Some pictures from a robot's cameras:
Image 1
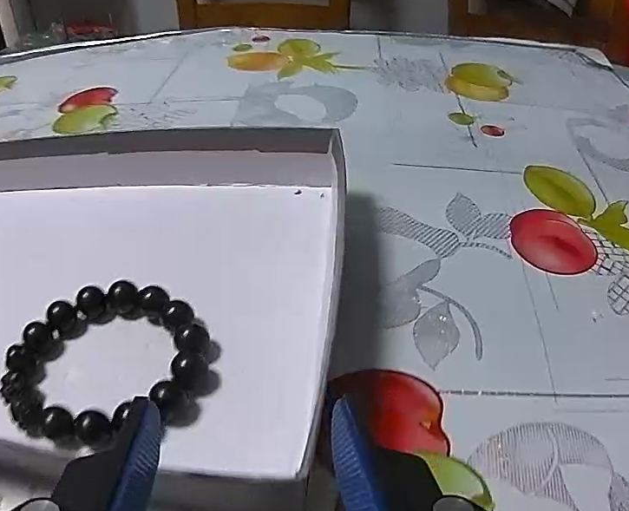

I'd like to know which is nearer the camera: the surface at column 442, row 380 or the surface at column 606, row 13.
surface at column 442, row 380
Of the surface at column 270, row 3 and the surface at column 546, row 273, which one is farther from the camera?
surface at column 270, row 3
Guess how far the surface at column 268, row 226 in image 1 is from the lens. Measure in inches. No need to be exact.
11
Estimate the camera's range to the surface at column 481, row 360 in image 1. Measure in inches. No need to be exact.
8
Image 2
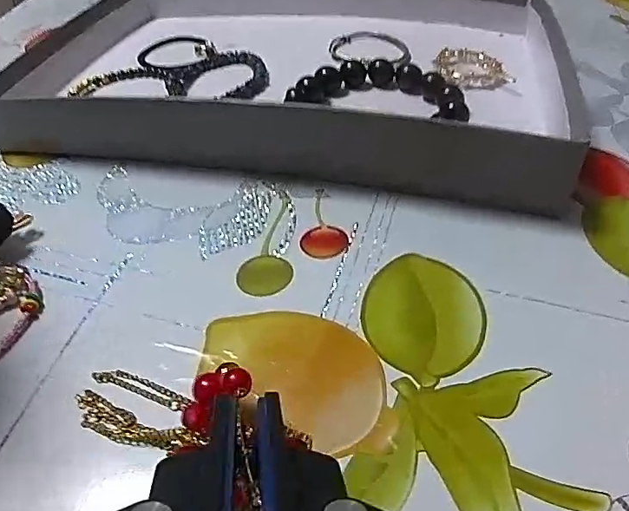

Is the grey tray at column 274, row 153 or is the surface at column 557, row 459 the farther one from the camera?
grey tray at column 274, row 153
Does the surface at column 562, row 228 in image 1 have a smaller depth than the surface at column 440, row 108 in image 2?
no
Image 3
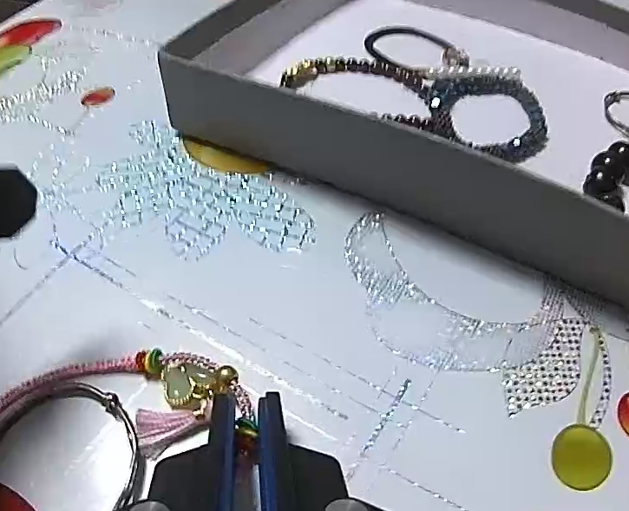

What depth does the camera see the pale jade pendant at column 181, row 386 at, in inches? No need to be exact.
5
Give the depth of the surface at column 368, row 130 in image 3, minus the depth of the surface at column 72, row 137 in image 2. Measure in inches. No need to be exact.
-3
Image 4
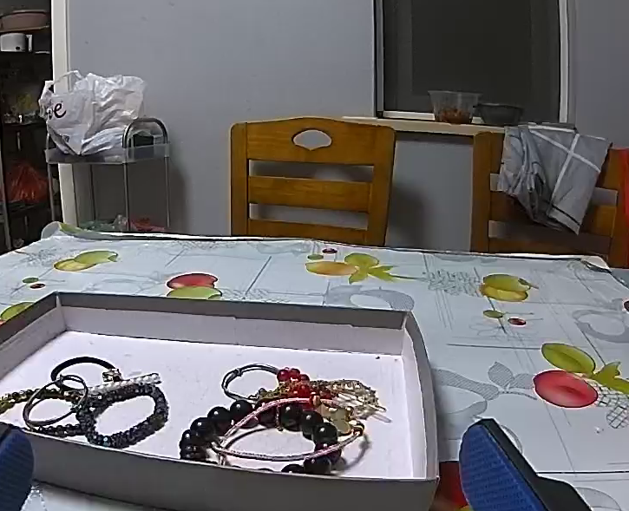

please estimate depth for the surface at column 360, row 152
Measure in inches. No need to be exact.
50
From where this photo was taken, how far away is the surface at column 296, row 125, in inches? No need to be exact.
52
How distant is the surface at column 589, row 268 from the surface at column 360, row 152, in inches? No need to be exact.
29
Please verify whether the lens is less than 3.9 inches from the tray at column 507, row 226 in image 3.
no
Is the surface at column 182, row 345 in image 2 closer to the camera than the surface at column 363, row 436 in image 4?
yes
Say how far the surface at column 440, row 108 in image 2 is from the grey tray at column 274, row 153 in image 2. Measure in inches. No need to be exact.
3
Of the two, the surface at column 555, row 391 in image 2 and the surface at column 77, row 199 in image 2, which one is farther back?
surface at column 77, row 199 in image 2
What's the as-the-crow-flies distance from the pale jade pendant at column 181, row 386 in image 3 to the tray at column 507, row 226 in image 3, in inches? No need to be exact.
4
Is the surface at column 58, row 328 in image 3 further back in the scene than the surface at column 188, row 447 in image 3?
yes
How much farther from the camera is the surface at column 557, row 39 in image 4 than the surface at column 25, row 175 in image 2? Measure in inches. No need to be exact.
42
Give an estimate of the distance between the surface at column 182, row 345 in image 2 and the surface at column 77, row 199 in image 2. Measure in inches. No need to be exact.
4
